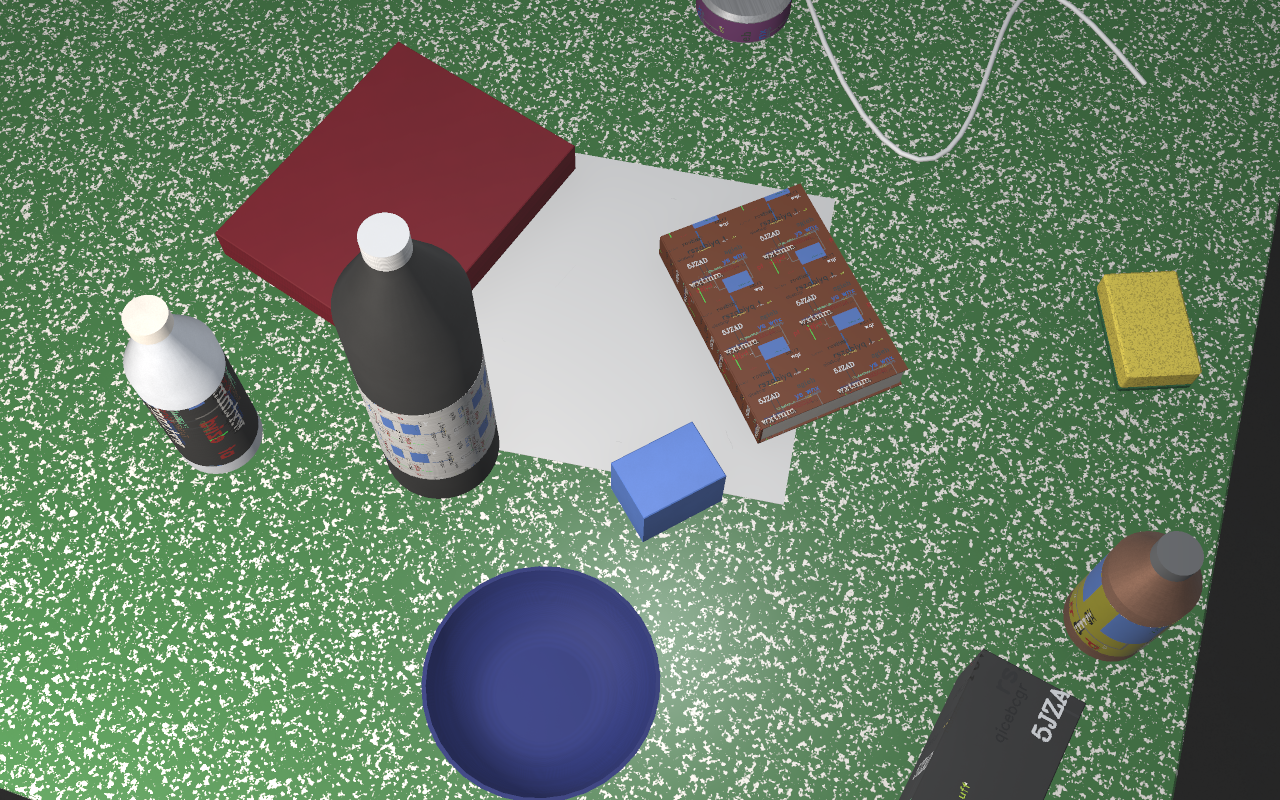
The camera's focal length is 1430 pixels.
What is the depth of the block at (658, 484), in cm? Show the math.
Physical span ≈ 7.6 cm
Endpoints: (621, 505), (713, 456)
Apparent span = √((713 − 621)² + (505 − 456)²) = 104 px
Distance = focal length × physical span / apparent span = 1430 × 7.6 / 104 = 104.5 cm
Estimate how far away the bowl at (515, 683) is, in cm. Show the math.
Physical span ≈ 16.4 cm
Endpoints: (422, 683), (659, 683)
Apparent span = 659 − 422 = 237 px
Distance = focal length × physical span / apparent span = 1430 × 16.4 / 237 = 99.0 cm
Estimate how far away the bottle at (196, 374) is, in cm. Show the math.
Physical span ≈ 6.4 cm
Endpoints: (149, 409), (225, 355)
Apparent span = √((225 − 149)² + (409 − 355)²) = 93 px
Distance = focal length × physical span / apparent span = 1430 × 6.4 / 93 = 98.4 cm
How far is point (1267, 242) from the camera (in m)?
1.195
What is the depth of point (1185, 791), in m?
1.697
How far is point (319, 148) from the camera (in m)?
1.177
